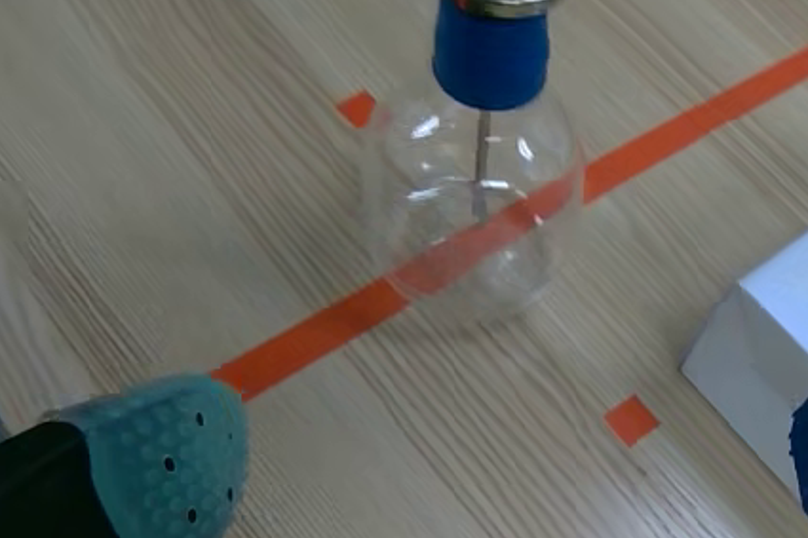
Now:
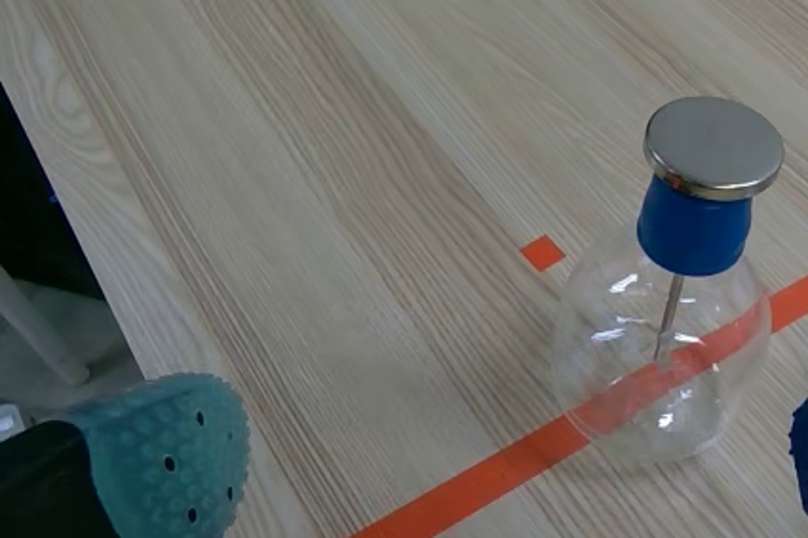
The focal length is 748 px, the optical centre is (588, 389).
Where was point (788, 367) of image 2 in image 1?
[617, 226]
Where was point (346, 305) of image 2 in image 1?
[135, 162]
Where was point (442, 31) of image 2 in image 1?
out of view
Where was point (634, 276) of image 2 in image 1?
[435, 118]
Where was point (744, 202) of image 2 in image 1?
[537, 21]
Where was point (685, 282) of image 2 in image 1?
[491, 121]
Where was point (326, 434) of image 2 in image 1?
[116, 302]
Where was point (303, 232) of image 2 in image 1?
[78, 80]
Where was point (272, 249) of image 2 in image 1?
[41, 99]
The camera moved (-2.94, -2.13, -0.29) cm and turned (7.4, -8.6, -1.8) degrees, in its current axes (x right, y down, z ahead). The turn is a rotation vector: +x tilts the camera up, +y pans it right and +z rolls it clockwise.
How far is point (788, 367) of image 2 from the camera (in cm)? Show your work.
Match in image 1: (617, 226)
Lens distortion: small
Corrected for the turn = (617, 226) rotated by (-7.4, 8.6, 1.8) degrees = (733, 326)
Parallax in x = 733 − 788 = -55 px
Pixels from centre = 733 − 588 = 145 px
Depth = (focal length × move right − pixels from centre × move ahead) ÷ parallax = (748 × (-2.94) − 145 × (-0.29)) ÷ (-55) = (-2199.12 − (-42.05)) ÷ (-55) = -2157.07 ÷ (-55) = 39.2 cm
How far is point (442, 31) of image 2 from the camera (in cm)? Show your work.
Match in image 1: out of view, so can't triangulate
Depth ≈ 51.0 cm
